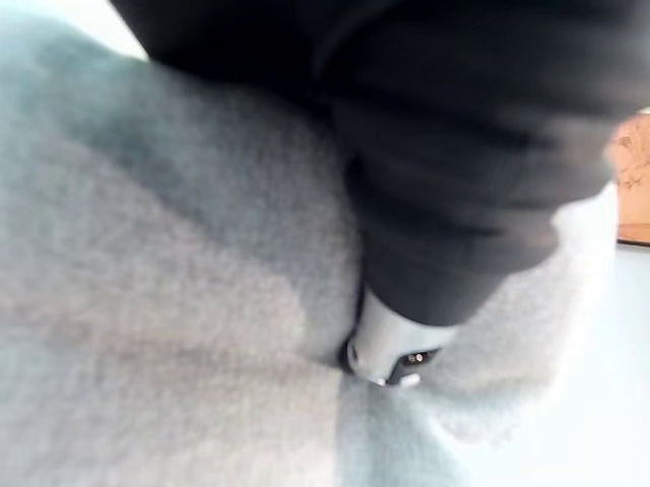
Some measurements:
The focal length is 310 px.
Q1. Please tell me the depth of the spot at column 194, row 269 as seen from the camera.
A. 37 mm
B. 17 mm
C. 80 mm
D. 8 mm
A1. C

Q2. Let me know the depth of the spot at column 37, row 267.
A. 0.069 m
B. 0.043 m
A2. A

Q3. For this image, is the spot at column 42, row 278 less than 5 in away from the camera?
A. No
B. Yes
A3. B

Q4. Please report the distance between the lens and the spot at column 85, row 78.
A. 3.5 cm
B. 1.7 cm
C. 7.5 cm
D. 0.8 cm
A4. C

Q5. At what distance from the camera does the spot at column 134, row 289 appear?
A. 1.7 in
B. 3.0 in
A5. B

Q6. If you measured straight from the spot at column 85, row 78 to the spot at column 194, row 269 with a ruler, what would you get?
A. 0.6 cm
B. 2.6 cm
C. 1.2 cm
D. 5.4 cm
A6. D

